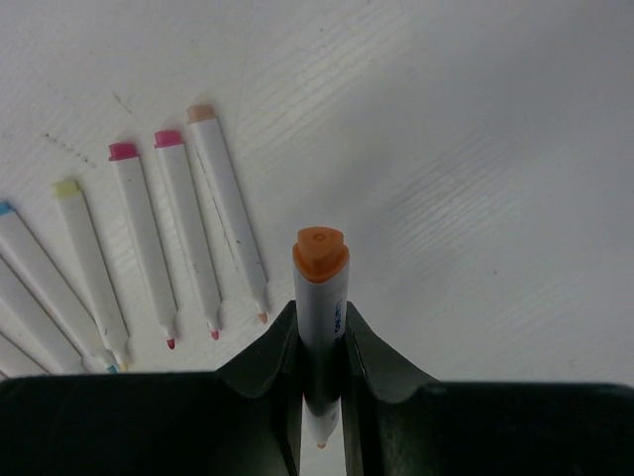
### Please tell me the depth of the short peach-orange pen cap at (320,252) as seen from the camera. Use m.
0.094 meters.

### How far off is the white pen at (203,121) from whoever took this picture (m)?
0.177 meters.

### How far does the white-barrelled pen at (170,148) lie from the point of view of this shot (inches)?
7.1 inches.

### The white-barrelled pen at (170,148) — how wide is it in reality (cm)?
1.4 centimeters.

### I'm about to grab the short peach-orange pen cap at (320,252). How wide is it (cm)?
1.3 centimeters.

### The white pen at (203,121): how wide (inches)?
0.5 inches.

